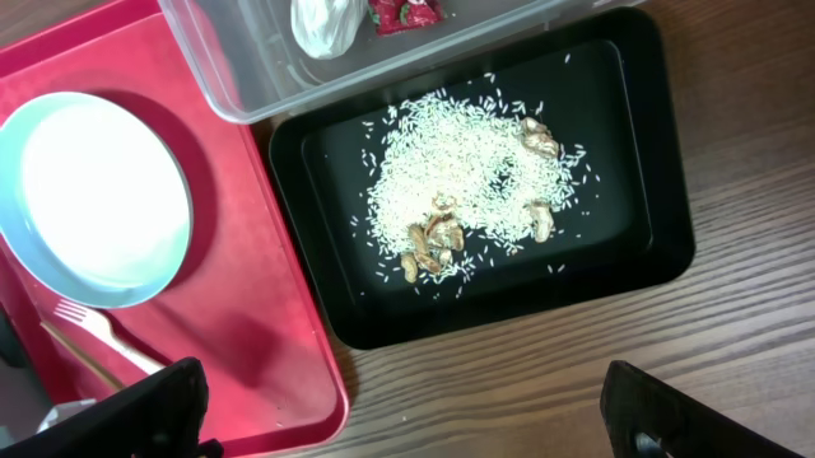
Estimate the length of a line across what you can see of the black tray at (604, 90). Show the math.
Actual size ~ 19.7 cm
Edge pixels: (451, 65), (532, 312)
Apparent size = sqrt((532 - 451)**2 + (312 - 65)**2) = 260 px
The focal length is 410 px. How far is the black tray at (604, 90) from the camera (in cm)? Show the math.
Depth = focal length * actual size / apparent size = 410 * 19.7 / 260 = 31.1 cm
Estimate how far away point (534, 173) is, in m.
0.315
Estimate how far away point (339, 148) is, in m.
0.329
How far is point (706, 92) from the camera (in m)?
0.291
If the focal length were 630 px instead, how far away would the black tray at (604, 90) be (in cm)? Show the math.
Depth = focal length * actual size / apparent size = 630 * 19.7 / 260 = 47.7 cm
